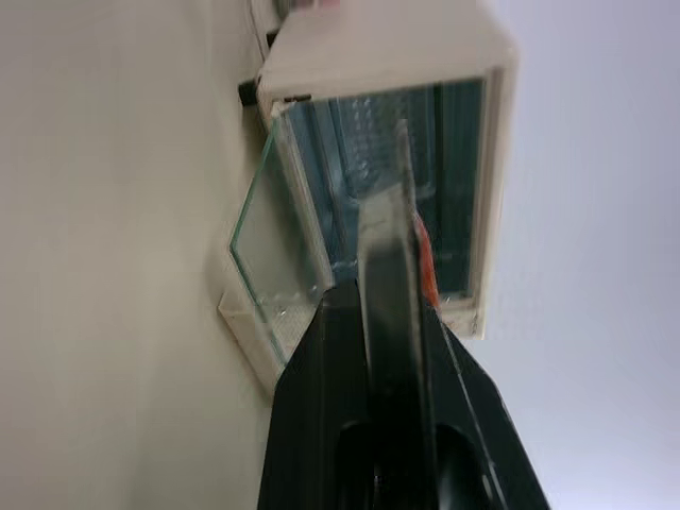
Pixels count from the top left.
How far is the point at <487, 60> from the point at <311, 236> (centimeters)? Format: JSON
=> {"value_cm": 20.0}
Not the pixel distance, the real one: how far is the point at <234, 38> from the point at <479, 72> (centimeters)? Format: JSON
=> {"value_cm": 17.0}
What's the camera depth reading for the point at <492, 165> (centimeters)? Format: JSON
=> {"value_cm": 35.9}
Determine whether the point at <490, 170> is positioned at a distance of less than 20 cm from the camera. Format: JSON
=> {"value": false}
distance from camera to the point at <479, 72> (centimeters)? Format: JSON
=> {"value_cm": 28.4}
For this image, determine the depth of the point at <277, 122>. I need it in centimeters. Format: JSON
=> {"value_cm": 30.5}
